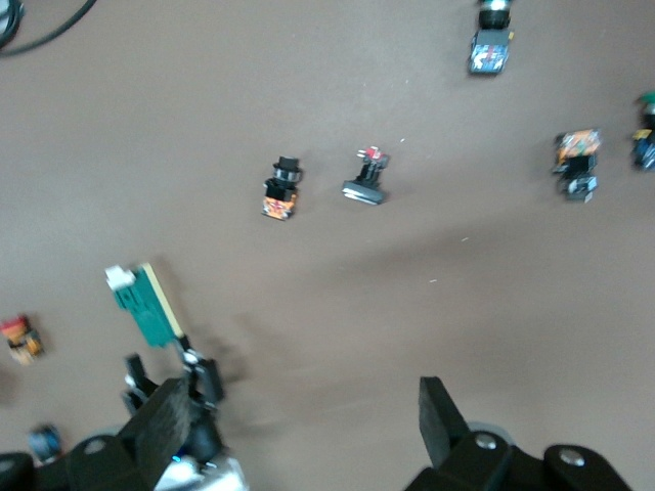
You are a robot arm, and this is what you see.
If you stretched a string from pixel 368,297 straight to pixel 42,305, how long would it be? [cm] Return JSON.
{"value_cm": 53.2}
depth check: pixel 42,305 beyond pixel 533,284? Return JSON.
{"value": true}
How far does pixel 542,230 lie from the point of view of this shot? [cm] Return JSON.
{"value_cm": 47.5}
